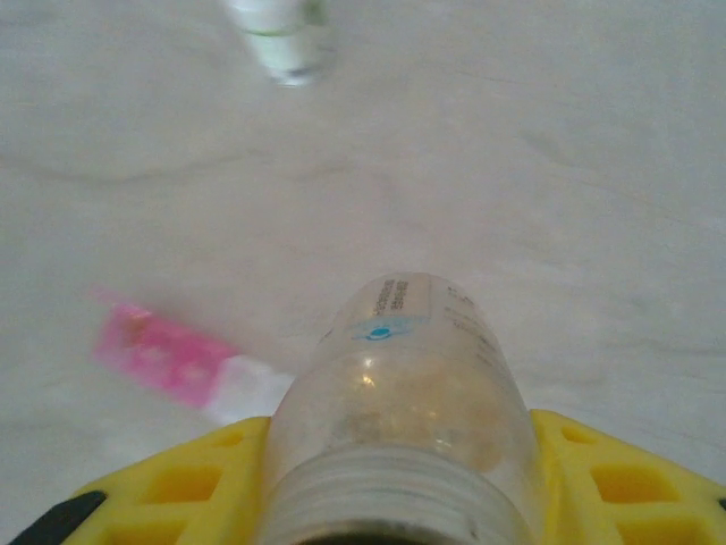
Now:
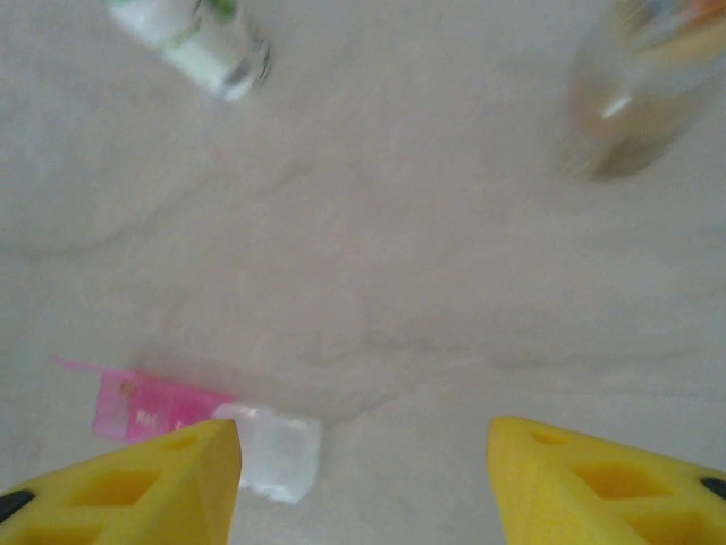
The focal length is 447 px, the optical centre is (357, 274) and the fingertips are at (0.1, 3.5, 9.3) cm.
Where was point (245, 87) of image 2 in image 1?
[302, 82]
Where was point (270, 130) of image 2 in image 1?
[314, 125]
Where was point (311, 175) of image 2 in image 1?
[342, 175]
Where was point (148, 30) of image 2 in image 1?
[249, 18]
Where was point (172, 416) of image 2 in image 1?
[178, 359]
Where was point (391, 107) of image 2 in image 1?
[426, 139]
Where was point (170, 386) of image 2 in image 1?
[176, 331]
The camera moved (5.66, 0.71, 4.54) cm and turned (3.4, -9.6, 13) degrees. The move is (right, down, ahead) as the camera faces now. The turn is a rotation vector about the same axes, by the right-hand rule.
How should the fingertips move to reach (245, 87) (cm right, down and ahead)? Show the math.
In image 1: (302, 82)
Lens distortion: small
Corrected for the turn = (302, 82) rotated by (-3.4, 9.6, -13) degrees = (340, 123)
Disparity in x = 340 − 245 = 95 px
Pixels from centre = 340 − 357 = -17 px
Depth = (focal length × move right − pixels from centre × move ahead) ÷ disparity = (447 × 5.66 − (-17) × 4.54) ÷ 95 = (2530.02 − (-77.18)) ÷ 95 = 2607.2 ÷ 95 = 27.4 cm
Right of the camera = (x − centre x) × depth ÷ focal length = (245 − 357) × 27.4 ÷ 447 = -6.9 cm
Down from the camera = (y − centre y) × depth ÷ focal length = (87 − 274) × 27.4 ÷ 447 = -11.5 cm
From the fingertips = (right, down, depth) − fingertips = (-6.9, -11.5, 27.4) − (0.1, 3.5, 9.3) = (-7.0, -15.0, 18.1) cm
Is that point where the fingertips would close? no
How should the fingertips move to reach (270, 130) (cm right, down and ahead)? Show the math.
In image 1: (314, 125)
Lens distortion: small
Corrected for the turn = (314, 125) rotated by (-3.4, 9.6, -13) degrees = (360, 160)
Disparity in x = 360 − 270 = 90 px
Pixels from centre = 360 − 357 = 3 px
Depth = (focal length × move right − pixels from centre × move ahead) ÷ disparity = (447 × 5.66 − 3 × 4.54) ÷ 90 = (2530.02 − 13.62) ÷ 90 = 2516.4 ÷ 90 = 28.0 cm
Right of the camera = (x − centre x) × depth ÷ focal length = (270 − 357) × 28.0 ÷ 447 = -5.4 cm
Down from the camera = (y − centre y) × depth ÷ focal length = (130 − 274) × 28.0 ÷ 447 = -9.0 cm
From the fingertips = (right, down, depth) − fingertips = (-5.4, -9.0, 28.0) − (0.1, 3.5, 9.3) = (-5.5, -12.5, 18.7) cm
Is that point where the fingertips would close? no
